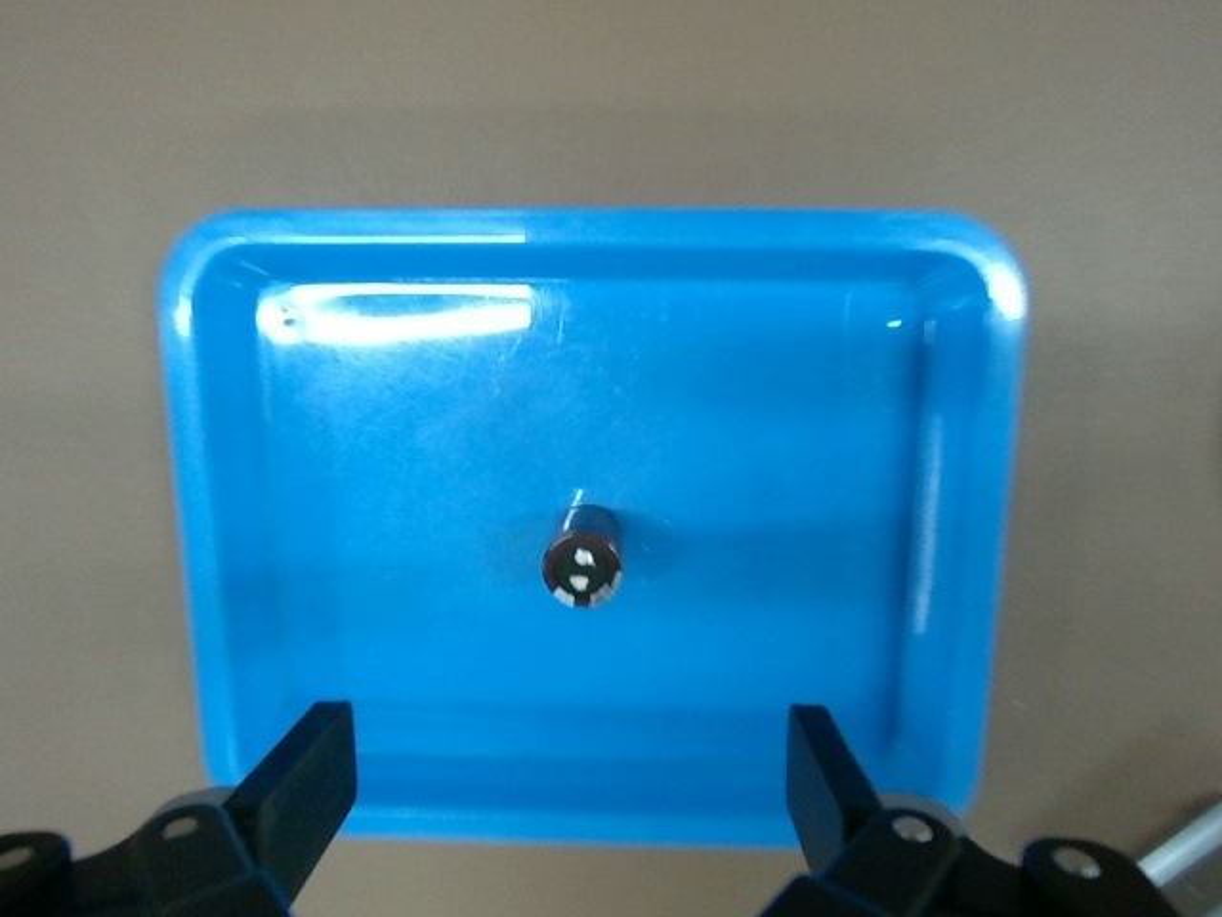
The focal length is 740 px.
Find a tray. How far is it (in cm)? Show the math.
Location: (212, 572)
Endpoints: (180, 529), (1003, 529)
Size in pixels = 1003 - 180 = 823 px
Real size ≈ 33.5 cm
Distance = focal length * real size / size in pixels = 740 * 33.5 / 823 = 30.1 cm
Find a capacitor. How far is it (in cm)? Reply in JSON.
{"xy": [583, 566], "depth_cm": 28.5}
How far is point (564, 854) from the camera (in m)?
0.36
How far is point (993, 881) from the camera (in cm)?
10.1
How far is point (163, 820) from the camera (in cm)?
10.4
